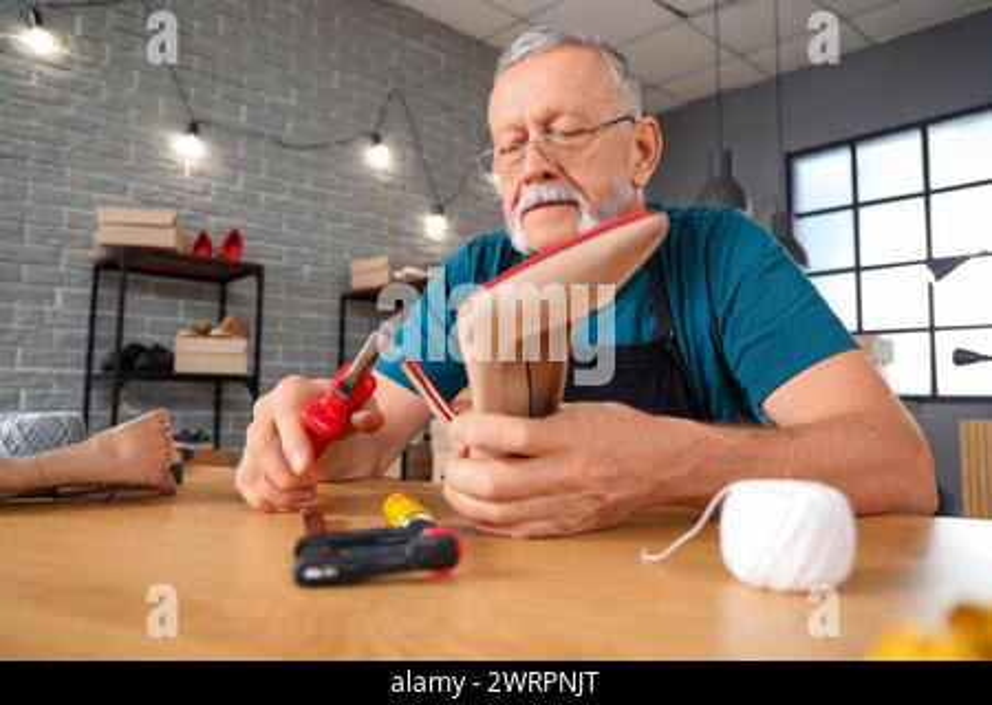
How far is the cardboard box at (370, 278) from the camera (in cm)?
385.5
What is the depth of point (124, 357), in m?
3.064
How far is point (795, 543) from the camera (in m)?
0.458
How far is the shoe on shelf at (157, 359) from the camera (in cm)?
308.4
